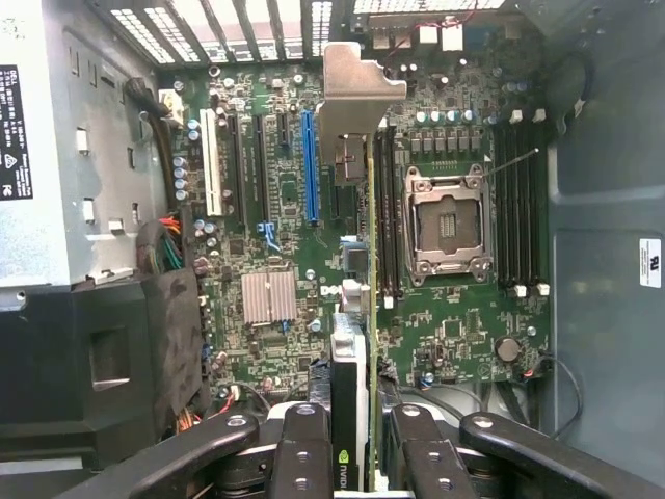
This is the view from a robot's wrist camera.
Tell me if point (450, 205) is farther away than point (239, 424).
Yes
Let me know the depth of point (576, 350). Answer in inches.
13 inches
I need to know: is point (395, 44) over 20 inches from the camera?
No
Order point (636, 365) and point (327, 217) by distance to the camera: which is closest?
Point (636, 365)
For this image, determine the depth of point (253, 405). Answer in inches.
14 inches
